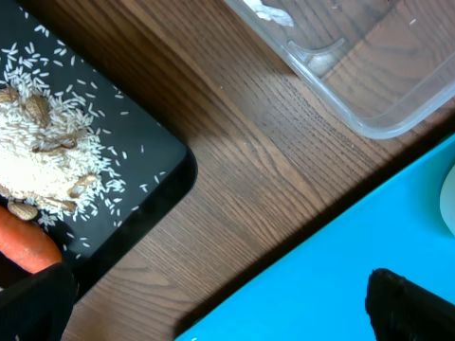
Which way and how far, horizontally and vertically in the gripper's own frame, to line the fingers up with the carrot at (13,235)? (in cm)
left: 16.3 cm, down: 7.9 cm

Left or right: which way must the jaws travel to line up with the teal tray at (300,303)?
right

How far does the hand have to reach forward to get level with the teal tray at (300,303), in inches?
5.8 in

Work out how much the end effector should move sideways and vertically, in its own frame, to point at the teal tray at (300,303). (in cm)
right: 7.8 cm, down: 18.3 cm

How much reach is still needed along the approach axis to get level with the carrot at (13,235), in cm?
12.1 cm

